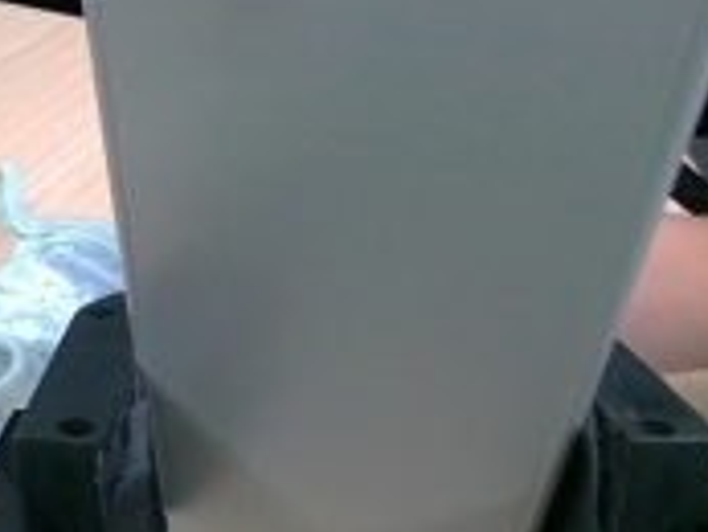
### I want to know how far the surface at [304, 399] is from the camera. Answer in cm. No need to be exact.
8 centimetres

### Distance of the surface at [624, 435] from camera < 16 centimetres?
yes

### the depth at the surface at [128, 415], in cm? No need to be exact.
8 centimetres

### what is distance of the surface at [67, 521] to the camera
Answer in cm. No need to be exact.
7 centimetres

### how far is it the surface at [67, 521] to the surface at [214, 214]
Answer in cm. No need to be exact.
3 centimetres

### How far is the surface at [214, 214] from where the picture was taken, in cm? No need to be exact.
7 centimetres

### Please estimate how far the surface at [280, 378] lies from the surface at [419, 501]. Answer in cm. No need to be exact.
2 centimetres

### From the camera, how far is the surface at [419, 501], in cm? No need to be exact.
9 centimetres

